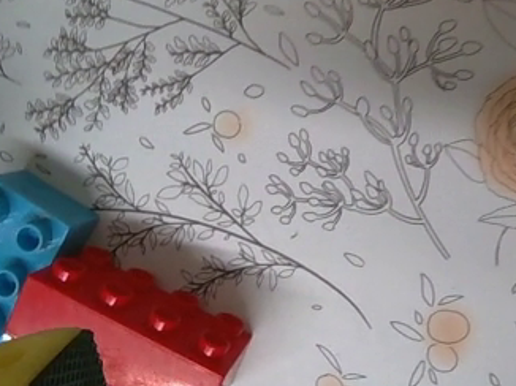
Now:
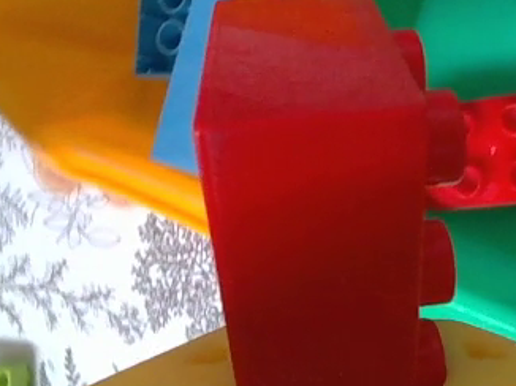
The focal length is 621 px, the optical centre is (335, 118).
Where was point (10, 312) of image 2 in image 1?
out of view
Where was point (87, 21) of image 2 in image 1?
out of view
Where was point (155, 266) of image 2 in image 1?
out of view
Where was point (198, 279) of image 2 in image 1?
out of view
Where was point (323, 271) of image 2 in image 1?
moved
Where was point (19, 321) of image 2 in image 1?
out of view
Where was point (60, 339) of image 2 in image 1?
out of view
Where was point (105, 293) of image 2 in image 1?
out of view
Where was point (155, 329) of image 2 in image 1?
out of view
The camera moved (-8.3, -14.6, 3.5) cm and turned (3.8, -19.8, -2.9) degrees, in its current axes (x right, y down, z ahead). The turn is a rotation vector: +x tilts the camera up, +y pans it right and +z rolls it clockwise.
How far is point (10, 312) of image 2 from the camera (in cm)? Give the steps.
In image 1: out of view, so can't triangulate
Estimated depth ≈ 30.6 cm
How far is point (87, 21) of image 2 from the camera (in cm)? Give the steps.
In image 1: out of view, so can't triangulate
Estimated depth ≈ 24.3 cm
